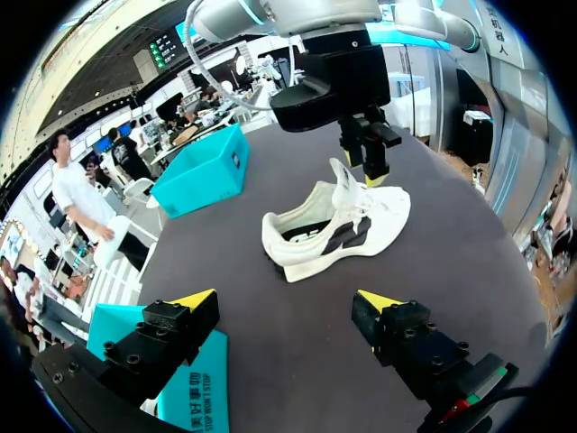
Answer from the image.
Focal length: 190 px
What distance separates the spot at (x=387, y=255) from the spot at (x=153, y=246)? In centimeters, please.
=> 146.6 cm
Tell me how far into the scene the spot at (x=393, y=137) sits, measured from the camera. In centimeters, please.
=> 13.2 cm
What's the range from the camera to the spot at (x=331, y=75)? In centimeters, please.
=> 11.4 cm
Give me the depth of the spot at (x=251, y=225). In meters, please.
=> 0.459 m
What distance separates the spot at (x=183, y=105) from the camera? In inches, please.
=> 160.5 in
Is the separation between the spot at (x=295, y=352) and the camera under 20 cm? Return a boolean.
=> false
